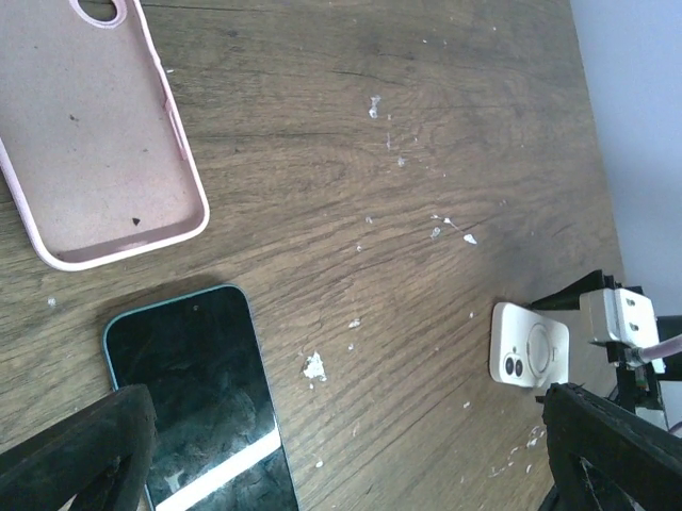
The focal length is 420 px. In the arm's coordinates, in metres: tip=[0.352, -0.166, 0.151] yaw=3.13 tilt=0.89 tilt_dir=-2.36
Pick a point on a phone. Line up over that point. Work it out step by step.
Phone: at (188, 346)
Spot straight below the gripper: (165, 368)
Offset right in the image ≈ 0.010 m
Offset up in the image ≈ 0.010 m
Image right, in the arm's axes = (cos(yaw), sin(yaw)) = (cos(3.13), sin(3.13)) = (-1.000, 0.012)
Image up, in the arm's axes = (-sin(yaw), cos(yaw)) = (-0.012, -1.000)
Move = offset right × image right + offset up × image up = 0.010 × (-1.000, 0.012) + 0.010 × (-0.012, -1.000) = (-0.010, -0.010) m
Goal = tip + move = (0.352, -0.166) + (-0.010, -0.010) = (0.342, -0.176) m
Distance to move = √((-0.010)² + (-0.010)²) = 0.014 m
Lined up already (within 0.02 m)? 0.014 < 0.02, so yes
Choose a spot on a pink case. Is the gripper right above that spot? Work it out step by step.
Pink case: at (98, 165)
Spot straight below the gripper: (165, 368)
Offset right in the image ≈ -0.034 m
Offset up in the image ≈ 0.094 m
Image right, in the arm's axes = (cos(yaw), sin(yaw)) = (cos(3.13), sin(3.13)) = (-1.000, 0.012)
Image up, in the arm's axes = (-sin(yaw), cos(yaw)) = (-0.012, -1.000)
Move = offset right × image right + offset up × image up = -0.034 × (-1.000, 0.012) + 0.094 × (-0.012, -1.000) = (0.033, -0.094) m
Goal = tip + move = (0.352, -0.166) + (0.033, -0.094) = (0.385, -0.260) m
Distance to move = √(0.033² + (-0.094)²) = 0.100 m
Lined up (within 0.02 m)? 0.100 ≥ 0.02, so no
